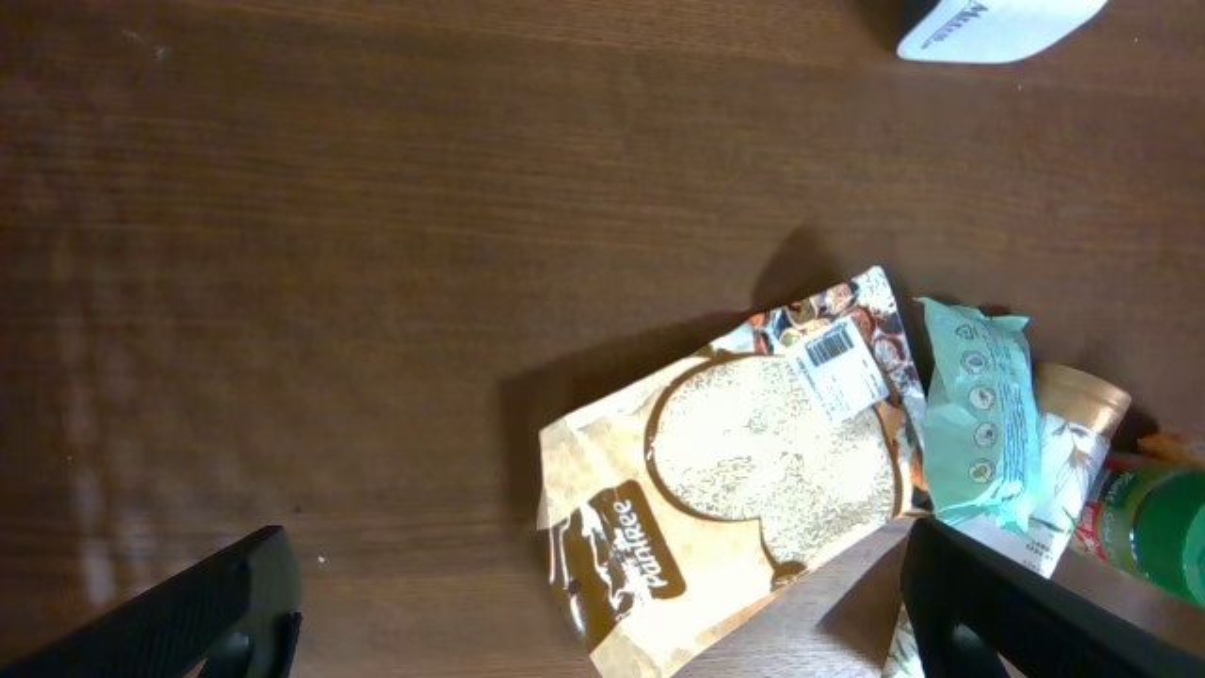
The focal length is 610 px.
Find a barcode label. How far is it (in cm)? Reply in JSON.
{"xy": [831, 358], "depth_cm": 33.2}
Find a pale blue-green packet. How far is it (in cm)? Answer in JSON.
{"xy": [981, 415], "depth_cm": 30.4}
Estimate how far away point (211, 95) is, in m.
0.294
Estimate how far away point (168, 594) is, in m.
0.070
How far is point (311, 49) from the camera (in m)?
0.300
